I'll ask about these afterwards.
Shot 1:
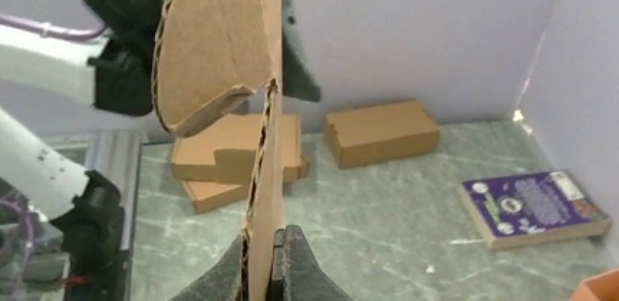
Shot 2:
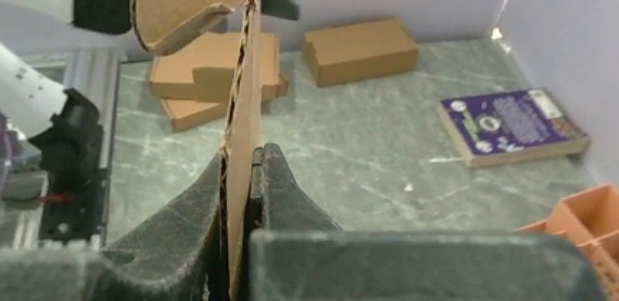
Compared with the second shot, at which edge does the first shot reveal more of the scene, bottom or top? top
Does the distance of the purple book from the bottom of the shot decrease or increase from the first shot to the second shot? increase
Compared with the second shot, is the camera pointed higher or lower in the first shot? higher
